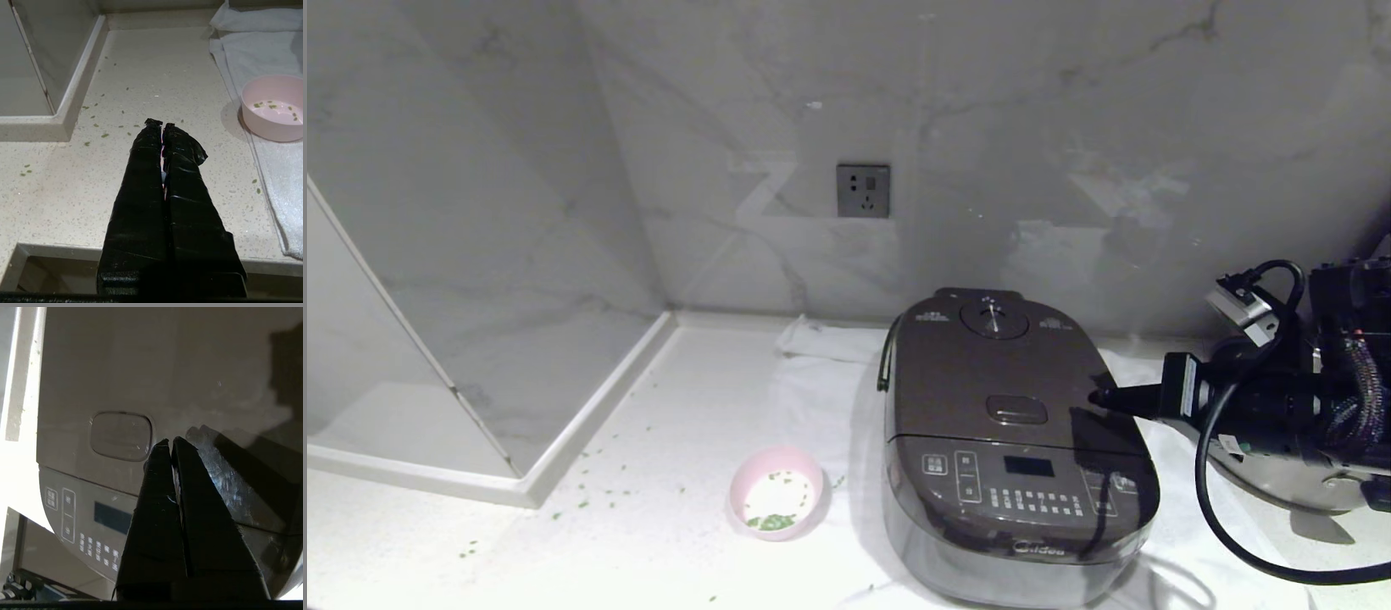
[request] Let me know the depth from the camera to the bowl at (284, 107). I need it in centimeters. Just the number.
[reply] 46.5
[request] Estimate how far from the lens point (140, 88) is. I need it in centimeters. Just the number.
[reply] 53.9
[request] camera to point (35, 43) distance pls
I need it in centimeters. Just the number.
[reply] 35.4
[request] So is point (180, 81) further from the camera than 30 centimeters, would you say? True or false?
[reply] True.
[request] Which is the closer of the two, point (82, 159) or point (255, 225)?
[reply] point (255, 225)
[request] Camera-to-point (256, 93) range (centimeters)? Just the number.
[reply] 47.0
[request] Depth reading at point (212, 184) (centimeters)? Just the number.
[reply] 37.7
